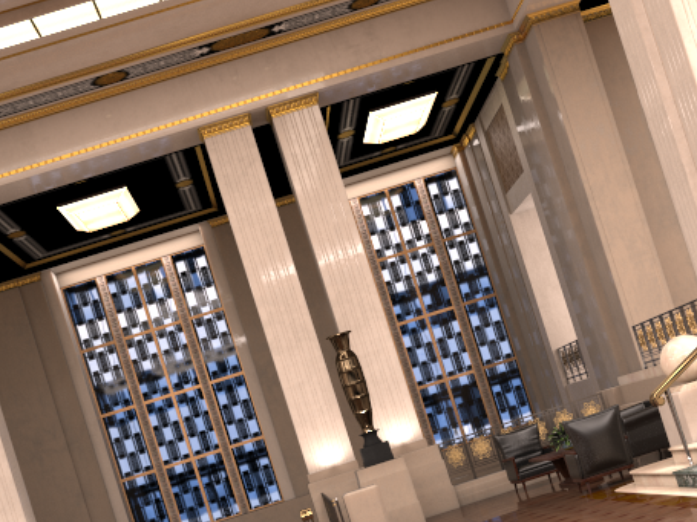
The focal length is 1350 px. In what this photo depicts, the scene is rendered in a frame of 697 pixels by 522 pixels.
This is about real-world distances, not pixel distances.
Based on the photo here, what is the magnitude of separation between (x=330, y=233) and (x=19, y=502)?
5.92 m

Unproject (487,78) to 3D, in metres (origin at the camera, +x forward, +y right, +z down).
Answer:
(22.74, 2.28, -2.95)

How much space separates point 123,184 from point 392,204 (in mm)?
6788

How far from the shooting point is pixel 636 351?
1899cm

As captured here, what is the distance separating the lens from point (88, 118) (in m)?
19.7

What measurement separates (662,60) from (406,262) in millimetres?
12857

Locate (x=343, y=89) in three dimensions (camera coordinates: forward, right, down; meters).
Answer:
(20.36, -0.07, -2.49)

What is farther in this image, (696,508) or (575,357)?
(575,357)

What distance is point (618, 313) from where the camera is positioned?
63.6 ft

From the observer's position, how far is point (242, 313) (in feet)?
86.3

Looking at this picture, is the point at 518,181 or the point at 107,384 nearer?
the point at 518,181

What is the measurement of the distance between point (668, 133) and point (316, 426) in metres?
7.06

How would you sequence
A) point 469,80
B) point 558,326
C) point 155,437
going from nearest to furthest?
point 469,80 → point 558,326 → point 155,437

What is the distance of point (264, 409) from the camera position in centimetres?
2607

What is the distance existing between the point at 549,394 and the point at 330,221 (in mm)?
7692

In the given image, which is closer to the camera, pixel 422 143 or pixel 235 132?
pixel 235 132

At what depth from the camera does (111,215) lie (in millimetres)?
23262

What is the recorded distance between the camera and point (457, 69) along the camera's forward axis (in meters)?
22.0

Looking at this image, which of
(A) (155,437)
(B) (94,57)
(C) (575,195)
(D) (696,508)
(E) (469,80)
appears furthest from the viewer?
(A) (155,437)

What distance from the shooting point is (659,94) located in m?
14.7

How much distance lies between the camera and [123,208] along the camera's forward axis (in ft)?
76.2

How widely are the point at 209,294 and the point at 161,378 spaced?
192 centimetres

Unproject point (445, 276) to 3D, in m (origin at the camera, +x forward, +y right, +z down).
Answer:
(27.18, 1.93, 0.32)
